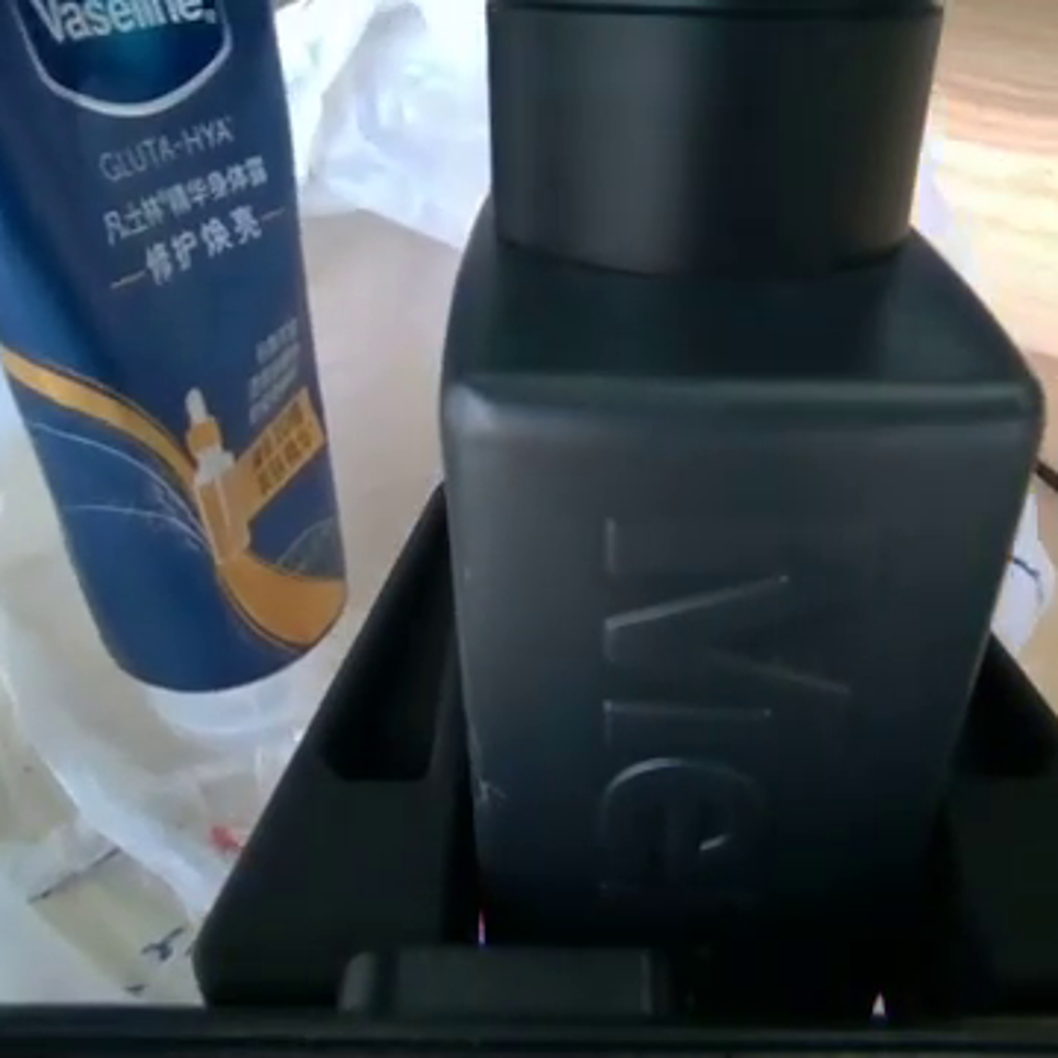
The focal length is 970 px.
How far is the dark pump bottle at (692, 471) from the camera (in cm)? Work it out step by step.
True size ≈ 3.3 cm
Opposite edges: (448, 471), (1030, 471)
Size in the image = 1030 − 448 = 582 px
Distance = focal length × true size ÷ size in the image = 970 × 3.3 ÷ 582 = 5.5 cm
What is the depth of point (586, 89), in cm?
5.9
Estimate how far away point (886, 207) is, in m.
0.07
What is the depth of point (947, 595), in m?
0.06
